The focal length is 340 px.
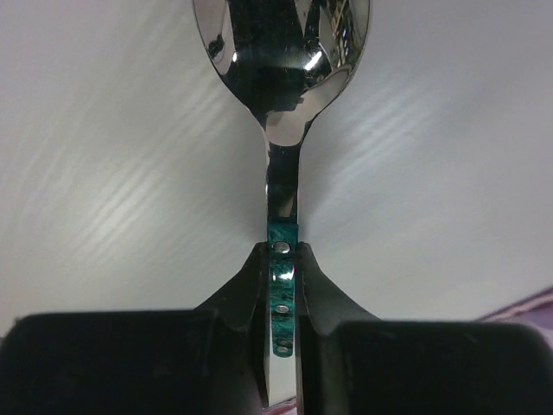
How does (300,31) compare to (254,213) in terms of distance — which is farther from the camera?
(254,213)

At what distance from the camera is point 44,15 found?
0.318 ft

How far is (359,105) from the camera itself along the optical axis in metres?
0.11

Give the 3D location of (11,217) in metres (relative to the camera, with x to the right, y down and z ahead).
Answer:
(-0.119, 0.004, 0.148)

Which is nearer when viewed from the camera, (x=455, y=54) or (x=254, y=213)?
(x=455, y=54)

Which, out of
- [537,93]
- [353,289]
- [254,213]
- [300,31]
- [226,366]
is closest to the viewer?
[226,366]

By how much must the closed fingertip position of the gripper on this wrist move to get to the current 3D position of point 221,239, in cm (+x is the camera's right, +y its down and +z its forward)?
(-2.8, -0.5, 0.4)

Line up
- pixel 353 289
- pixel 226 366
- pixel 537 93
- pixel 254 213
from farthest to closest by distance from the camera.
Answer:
pixel 353 289, pixel 254 213, pixel 537 93, pixel 226 366

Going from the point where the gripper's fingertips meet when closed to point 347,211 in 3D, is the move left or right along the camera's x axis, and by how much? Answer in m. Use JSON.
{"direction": "right", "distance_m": 0.027}

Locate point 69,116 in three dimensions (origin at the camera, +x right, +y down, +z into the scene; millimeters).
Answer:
(-74, -32, 117)

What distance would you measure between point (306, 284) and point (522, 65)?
94 mm

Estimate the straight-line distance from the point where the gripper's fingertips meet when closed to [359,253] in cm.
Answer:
3.6

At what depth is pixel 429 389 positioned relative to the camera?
2.9 centimetres

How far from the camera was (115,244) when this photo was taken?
15.7cm

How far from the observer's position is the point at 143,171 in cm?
13.0

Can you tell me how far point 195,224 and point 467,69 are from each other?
0.381 feet

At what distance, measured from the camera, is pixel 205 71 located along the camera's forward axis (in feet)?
0.35

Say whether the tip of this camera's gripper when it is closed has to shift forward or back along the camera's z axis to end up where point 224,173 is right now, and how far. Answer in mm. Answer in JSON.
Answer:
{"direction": "back", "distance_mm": 19}

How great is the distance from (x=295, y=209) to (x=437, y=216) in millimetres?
65

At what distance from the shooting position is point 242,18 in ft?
0.28

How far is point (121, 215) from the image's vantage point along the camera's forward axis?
0.477 feet

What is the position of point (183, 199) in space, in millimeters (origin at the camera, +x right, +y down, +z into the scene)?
(-40, -4, 139)

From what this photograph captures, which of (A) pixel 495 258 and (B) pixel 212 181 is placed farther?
(A) pixel 495 258

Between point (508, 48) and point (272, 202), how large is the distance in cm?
8.7

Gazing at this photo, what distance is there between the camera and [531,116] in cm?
11.3

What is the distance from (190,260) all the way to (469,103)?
0.434ft

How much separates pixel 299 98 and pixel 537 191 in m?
0.11
